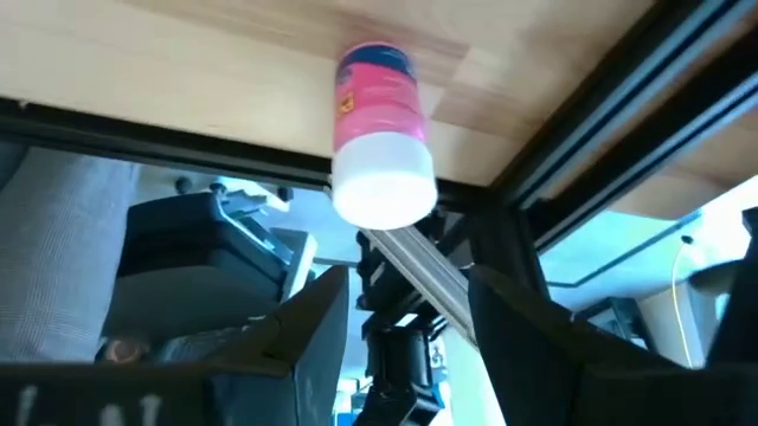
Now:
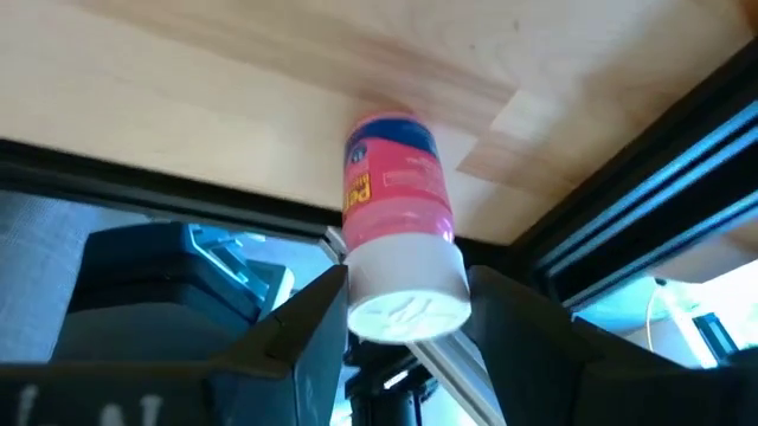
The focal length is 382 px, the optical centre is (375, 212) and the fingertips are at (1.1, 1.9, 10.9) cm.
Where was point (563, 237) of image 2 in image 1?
[528, 173]
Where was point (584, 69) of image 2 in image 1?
[525, 25]
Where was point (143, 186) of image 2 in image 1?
[167, 142]
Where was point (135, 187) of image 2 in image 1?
[159, 144]
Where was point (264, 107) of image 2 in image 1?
[267, 71]
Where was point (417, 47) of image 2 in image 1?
[385, 16]
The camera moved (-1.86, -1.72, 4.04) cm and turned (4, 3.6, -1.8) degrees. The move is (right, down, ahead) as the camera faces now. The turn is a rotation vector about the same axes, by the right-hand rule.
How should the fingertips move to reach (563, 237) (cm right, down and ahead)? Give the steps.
In image 1: (528, 173)
Lens distortion: small
Without the rotation = (528, 173) rotated by (-4, -3.6, 1.8) degrees = (501, 205)
Shift in x = 501 - 563 = -62 px
Pixels from centre = 501 - 375 = 126 px
Depth = (focal length × move right - pixels from centre × move ahead) / shift = (382 × (-1.86) - 126 × 4.04) / (-62) = (-710.52 - 509.04) / (-62) = -1219.56 / (-62) = 19.7 cm
Right of the camera = (x - centre x) × depth / focal length = (563 - 375) × 19.7 / 382 = 9.7 cm
Down from the camera = (y - centre y) × depth / focal length = (237 - 212) × 19.7 / 382 = 1.3 cm
From the fingertips = (right, down, depth) - fingertips = (9.7, 1.3, 19.7) - (1.1, 1.9, 10.9) = (8.6, -0.6, 8.8) cm
Would closing now pinch that exact spot? no
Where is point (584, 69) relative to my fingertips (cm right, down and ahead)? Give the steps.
In image 1: (525, 25)
Lens distortion: small
Without the rotation = (525, 25) rotated by (-4, -3.6, 1.8) degrees = (499, 65)
Shift in x = 499 - 584 = -85 px
Pixels from centre = 499 - 375 = 124 px
Depth = (focal length × move right - pixels from centre × move ahead) / shift = (382 × (-1.86) - 124 × 4.04) / (-85) = (-710.52 - 500.96) / (-85) = -1211.48 / (-85) = 14.3 cm
Right of the camera ≈ 8.0 cm
Down from the camera ≈ -5.4 cm
From the fingertips = (right, down, depth) - fingertips = (8.0, -5.4, 14.3) - (1.1, 1.9, 10.9) = (6.9, -7.3, 3.4) cm
Would closing now pinch that exact spot? no
